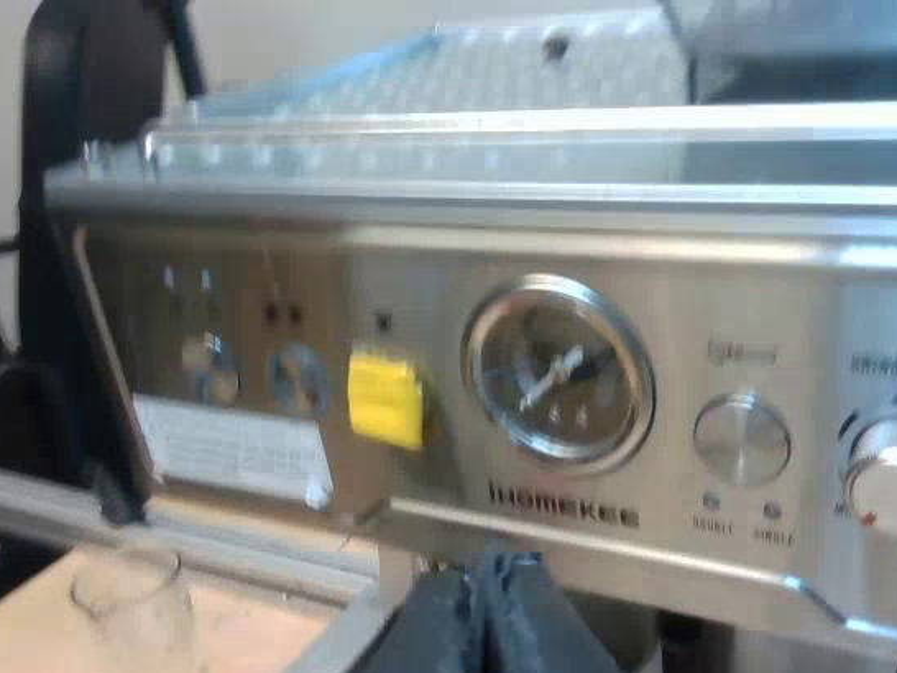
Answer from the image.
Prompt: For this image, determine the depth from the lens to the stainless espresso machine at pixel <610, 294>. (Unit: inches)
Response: 8.5 in.

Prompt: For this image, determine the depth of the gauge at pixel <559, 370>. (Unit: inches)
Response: 9.1 in.

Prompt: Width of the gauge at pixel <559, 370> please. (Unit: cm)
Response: 4.8 cm.

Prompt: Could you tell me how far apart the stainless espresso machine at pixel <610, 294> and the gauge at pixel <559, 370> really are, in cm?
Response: 2.4 cm.

